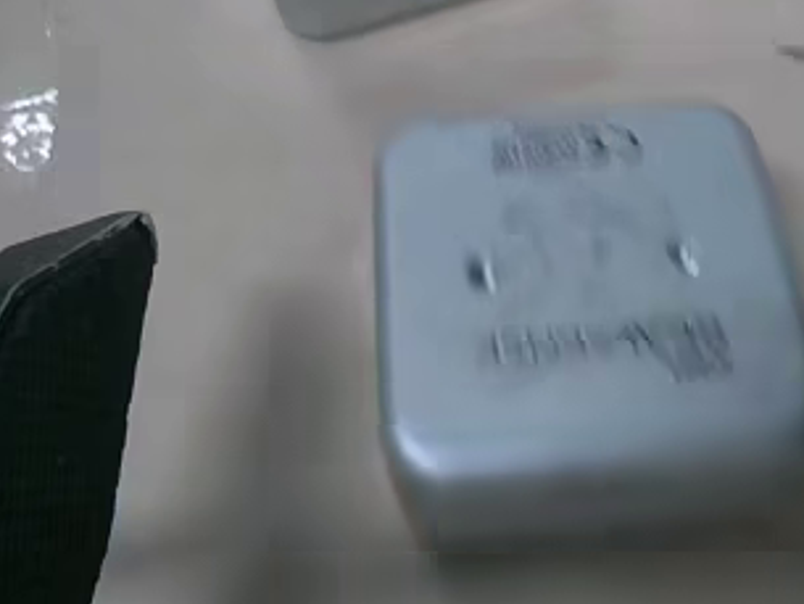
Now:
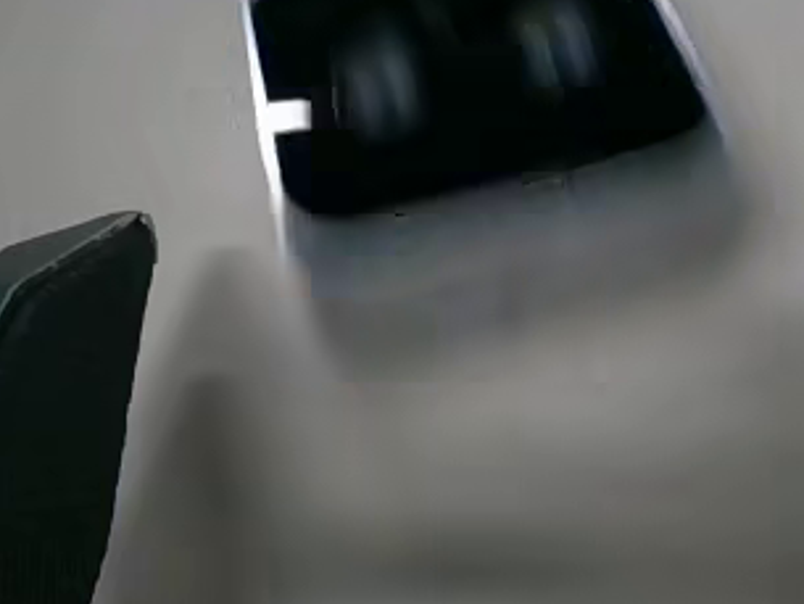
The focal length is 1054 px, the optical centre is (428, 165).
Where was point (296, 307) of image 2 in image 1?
[274, 38]
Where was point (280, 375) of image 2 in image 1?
[266, 79]
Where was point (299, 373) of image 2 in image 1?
[279, 76]
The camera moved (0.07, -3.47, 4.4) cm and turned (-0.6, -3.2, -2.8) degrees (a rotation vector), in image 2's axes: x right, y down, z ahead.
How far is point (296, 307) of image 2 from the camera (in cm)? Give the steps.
In image 1: (274, 38)
Lens distortion: small
With the camera's turn undone = (274, 38) rotated by (0.6, 3.2, 2.8) degrees = (340, 22)
Shift in y = 22 - 307 = -285 px
Pixels from centre = 22 - 165 = -143 px
Depth = (focal length · move down - pixels from centre · move ahead) / shift = (1054 · (-3.47) - (-143) · 4.4) / (-285) = (-3657.38 - (-629.2)) / (-285) = -3028.18 / (-285) = 10.6 cm
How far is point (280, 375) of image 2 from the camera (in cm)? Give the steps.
In image 1: (266, 79)
Lens distortion: small
With the camera's turn undone = (266, 79) rotated by (0.6, 3.2, 2.8) degrees = (330, 62)
Shift in y = 62 - 375 = -313 px
Pixels from centre = 62 - 165 = -103 px
Depth = (focal length · move down - pixels from centre · move ahead) / shift = (1054 · (-3.47) - (-103) · 4.4) / (-313) = (-3657.38 - (-453.2)) / (-313) = -3204.18 / (-313) = 10.2 cm
